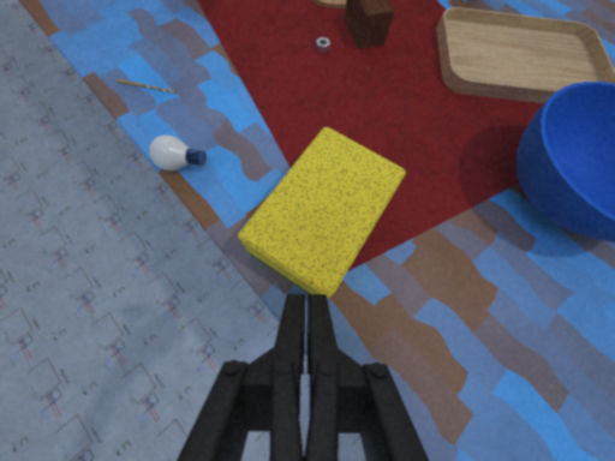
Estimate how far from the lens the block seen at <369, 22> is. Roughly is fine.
0.24 m

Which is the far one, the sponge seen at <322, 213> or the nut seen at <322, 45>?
the nut

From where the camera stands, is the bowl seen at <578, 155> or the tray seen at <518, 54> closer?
the bowl

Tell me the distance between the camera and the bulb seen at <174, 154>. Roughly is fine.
0.19 m

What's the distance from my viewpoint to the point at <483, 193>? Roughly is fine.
0.21 m

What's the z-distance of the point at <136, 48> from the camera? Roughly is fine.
0.25 m

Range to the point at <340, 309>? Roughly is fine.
0.18 m

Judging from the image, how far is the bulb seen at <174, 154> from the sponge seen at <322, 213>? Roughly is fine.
0.12 m

